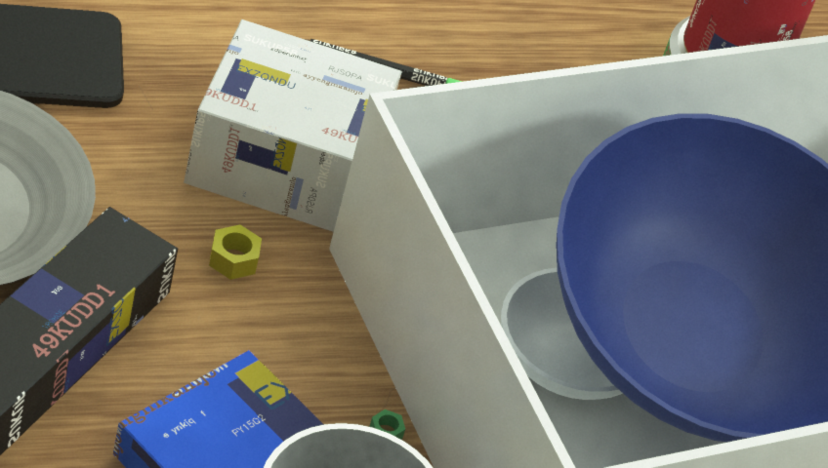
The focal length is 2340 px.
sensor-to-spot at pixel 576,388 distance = 1.23 m
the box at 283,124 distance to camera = 1.28 m
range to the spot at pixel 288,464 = 1.12 m
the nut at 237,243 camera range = 1.29 m
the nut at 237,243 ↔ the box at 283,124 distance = 0.07 m
